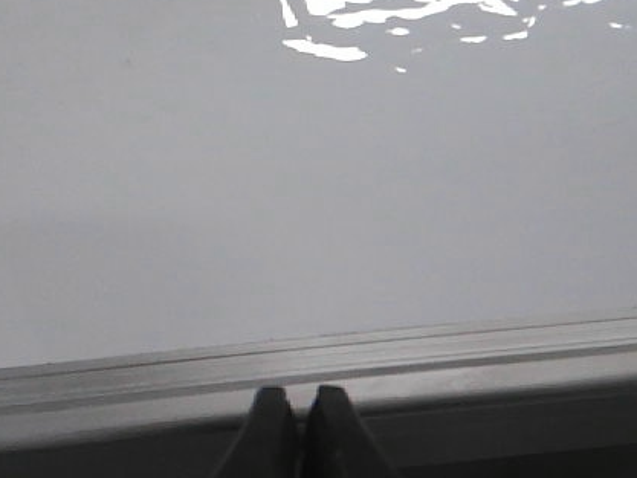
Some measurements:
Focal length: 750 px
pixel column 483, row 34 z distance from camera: 21.1 cm
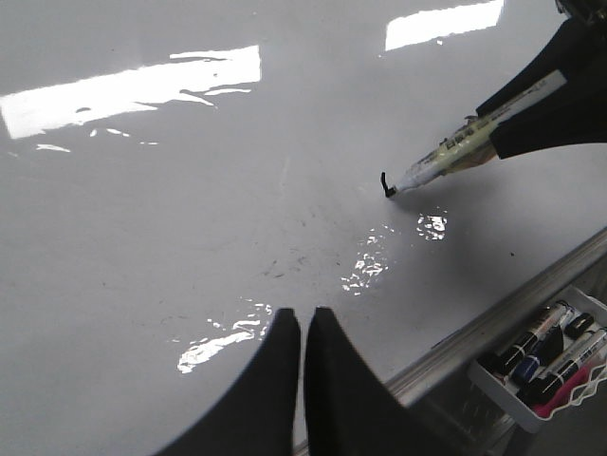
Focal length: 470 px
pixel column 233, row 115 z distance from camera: 27.8 cm
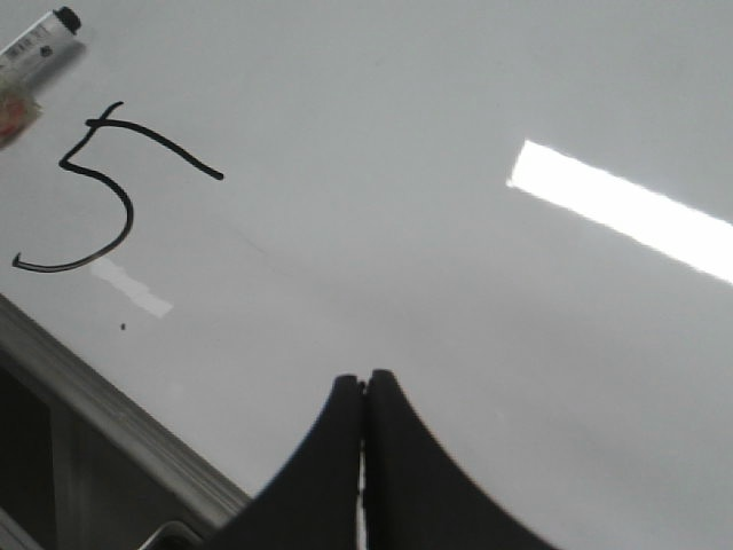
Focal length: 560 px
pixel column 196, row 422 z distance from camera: 26.2 cm
